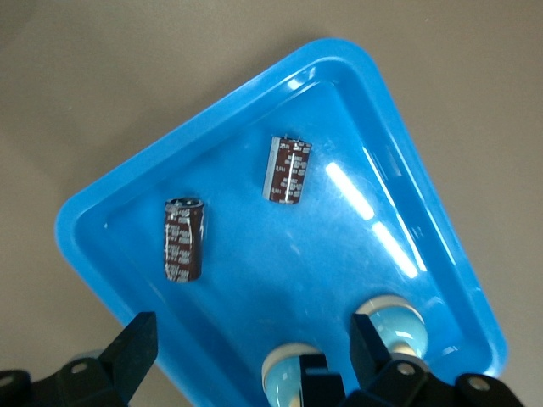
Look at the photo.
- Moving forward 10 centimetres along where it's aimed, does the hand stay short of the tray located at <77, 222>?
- no
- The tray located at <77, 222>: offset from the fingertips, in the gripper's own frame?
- Shift 13.3 centimetres left, 4.4 centimetres up and 7.8 centimetres forward.
